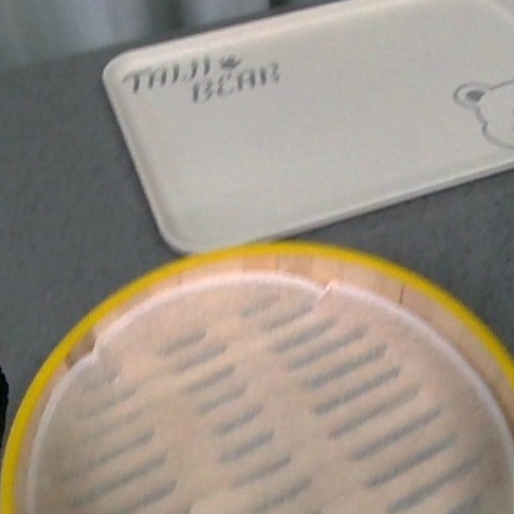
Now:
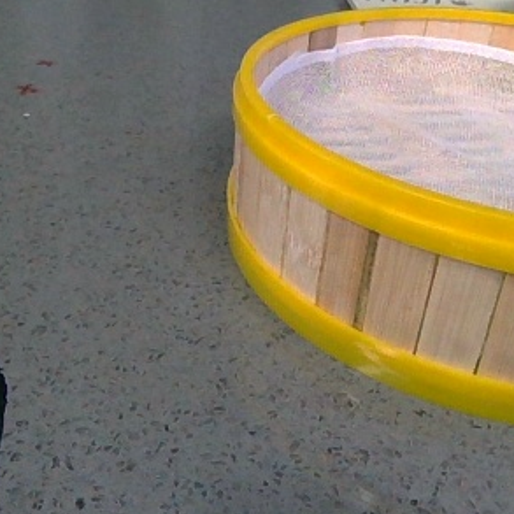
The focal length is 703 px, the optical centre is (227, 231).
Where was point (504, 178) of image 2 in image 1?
[276, 486]
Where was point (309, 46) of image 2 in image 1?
[70, 364]
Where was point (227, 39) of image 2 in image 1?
[0, 223]
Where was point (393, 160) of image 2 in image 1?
[175, 493]
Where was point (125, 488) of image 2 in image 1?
out of view
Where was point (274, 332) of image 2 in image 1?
out of view
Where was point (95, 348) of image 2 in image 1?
out of view
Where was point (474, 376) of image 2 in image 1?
out of view
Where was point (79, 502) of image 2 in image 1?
out of view
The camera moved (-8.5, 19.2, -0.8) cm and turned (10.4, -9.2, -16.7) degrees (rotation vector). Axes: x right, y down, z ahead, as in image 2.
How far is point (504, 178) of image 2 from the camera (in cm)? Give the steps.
Same point in image 1: (276, 486)
Lens distortion: small
With the camera's turn undone = (276, 486) rotated by (-10.4, 9.2, 16.7) degrees = (296, 668)
Shift in y = 668 - 178 = 490 px
Pixels from centre = 668 - 231 = 437 px
Depth = (focal length * move down - pixels from centre * move ahead) / shift = (703 * 19.2 - 437 * (-0.8)) / 490 = (13497.6 - (-349.6)) / 490 = 13847.2 / 490 = 28.3 cm
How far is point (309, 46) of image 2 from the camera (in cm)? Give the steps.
Same point in image 1: (70, 364)
Lens distortion: small
With the camera's turn undone = (70, 364) rotated by (-10.4, 9.2, 16.7) degrees = (129, 459)
Shift in y = 459 - 46 = 413 px
Pixels from centre = 459 - 231 = 228 px
Depth = (focal length * move down - pixels from centre * move ahead) / shift = (703 * 19.2 - 228 * (-0.8)) / 413 = (13497.6 - (-182.4)) / 413 = 13680 / 413 = 33.1 cm
